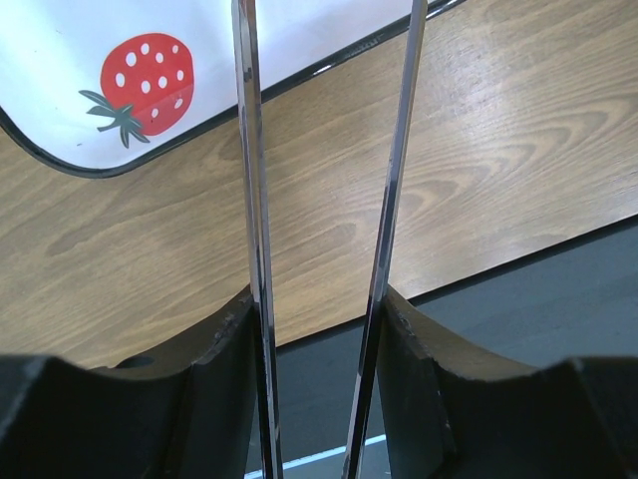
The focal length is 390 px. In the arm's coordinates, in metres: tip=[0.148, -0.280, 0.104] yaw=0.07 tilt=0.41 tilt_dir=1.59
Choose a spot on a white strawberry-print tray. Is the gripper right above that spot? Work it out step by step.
White strawberry-print tray: pixel (105, 80)
Where the gripper would land: (315, 201)
Error right in the image ≈ -0.105 m
Error up in the image ≈ 0.070 m
Image right, in the arm's axes = (cos(yaw), sin(yaw)) = (cos(0.07), sin(0.07)) = (0.998, 0.070)
Image up, in the arm's axes = (-sin(yaw), cos(yaw)) = (-0.070, 0.998)
Move = error right * image right + error up * image up = -0.105 * (0.998, 0.070) + 0.070 * (-0.070, 0.998) = (-0.110, 0.063) m
Target = tip + move = (0.148, -0.280) + (-0.110, 0.063) = (0.038, -0.217) m
Distance to move = sqrt((-0.110)^2 + 0.063^2) = 0.127 m
Lined up (within 0.02 m)? 0.127 >= 0.02, so no
